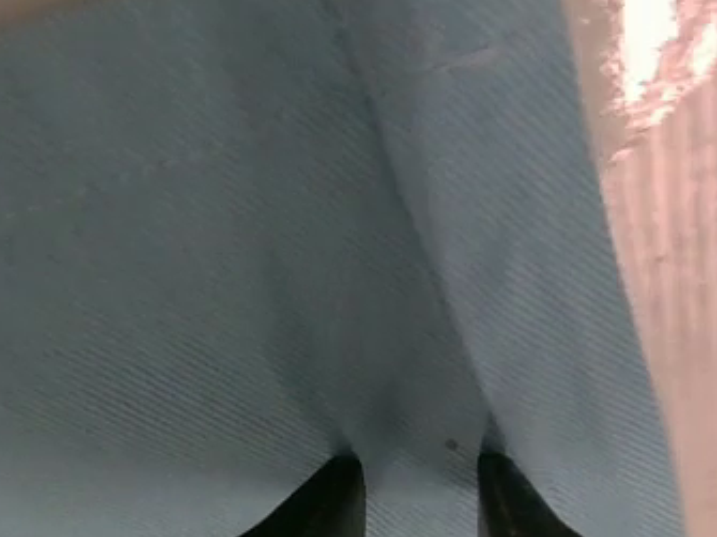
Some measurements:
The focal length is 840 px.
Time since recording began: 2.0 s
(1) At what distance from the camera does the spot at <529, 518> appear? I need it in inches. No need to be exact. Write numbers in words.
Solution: four inches
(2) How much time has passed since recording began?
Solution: 2.0 seconds
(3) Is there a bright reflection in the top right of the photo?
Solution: Yes, there is a bright reflection there.
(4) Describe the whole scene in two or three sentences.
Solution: A close-up view shows greyish-blue fabric with fine diagonal ribbing and a long crease or fold running through it. Two dark gripper tips reach in from the bottom edge. On the right is a pinkish, streaked surface with a bright glare near the top.
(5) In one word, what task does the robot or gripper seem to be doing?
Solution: Folding
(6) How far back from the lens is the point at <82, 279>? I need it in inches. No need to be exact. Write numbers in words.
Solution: five inches
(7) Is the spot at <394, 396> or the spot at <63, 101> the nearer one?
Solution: the spot at <63, 101>
